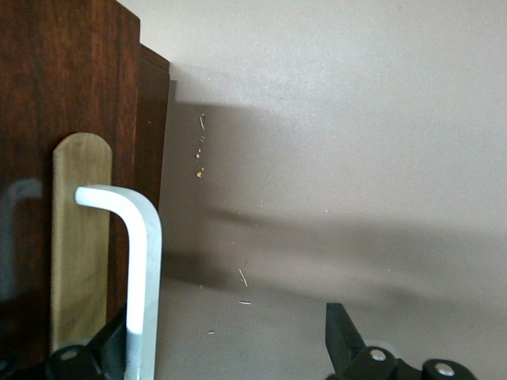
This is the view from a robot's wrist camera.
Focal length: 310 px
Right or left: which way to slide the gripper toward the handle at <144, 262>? I'm going with left.
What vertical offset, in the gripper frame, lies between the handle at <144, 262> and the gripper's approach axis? 4 centimetres up in the tool frame.
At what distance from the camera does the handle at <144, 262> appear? Around 12 centimetres.
